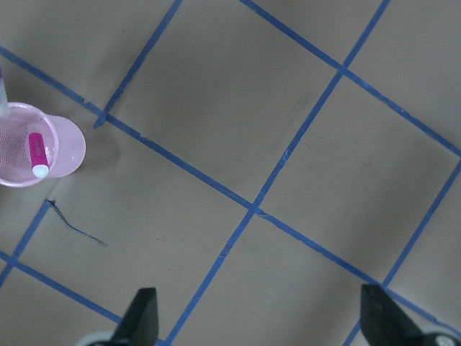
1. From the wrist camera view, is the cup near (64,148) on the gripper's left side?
Yes
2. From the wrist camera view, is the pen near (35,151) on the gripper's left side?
Yes
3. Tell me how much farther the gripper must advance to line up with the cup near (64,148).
Roughly 23.5 centimeters
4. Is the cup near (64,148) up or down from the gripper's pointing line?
Up
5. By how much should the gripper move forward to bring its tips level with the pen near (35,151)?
Roughly 21.8 centimeters
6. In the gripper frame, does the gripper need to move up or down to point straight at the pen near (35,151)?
Up
